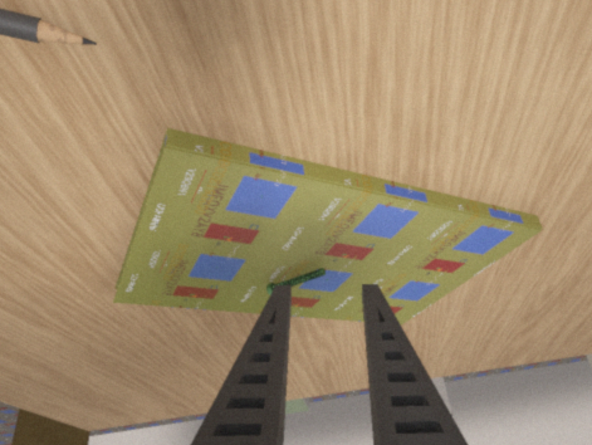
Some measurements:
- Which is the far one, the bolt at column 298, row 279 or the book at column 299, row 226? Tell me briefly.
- Farther: the bolt
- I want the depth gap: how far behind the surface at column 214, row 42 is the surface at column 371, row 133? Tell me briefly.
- by 1.7 inches
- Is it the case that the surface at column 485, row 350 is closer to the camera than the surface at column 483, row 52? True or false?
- false
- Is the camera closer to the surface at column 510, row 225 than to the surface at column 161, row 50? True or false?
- false
